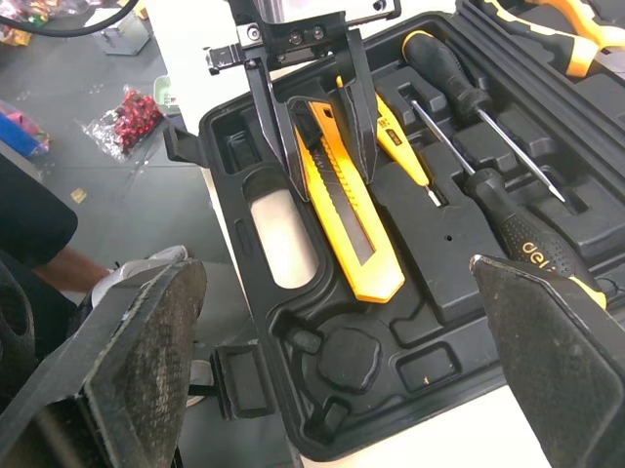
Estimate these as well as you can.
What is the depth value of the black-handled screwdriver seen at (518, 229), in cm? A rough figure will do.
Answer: Roughly 18cm.
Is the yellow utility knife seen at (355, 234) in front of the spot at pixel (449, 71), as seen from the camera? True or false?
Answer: True
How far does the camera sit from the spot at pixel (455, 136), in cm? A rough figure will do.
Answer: It's about 22cm away.
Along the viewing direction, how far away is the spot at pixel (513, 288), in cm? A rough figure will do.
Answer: It's 8cm away.
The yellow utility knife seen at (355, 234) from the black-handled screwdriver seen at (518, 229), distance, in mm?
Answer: 75mm
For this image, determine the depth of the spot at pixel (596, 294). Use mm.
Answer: Approximately 157mm.
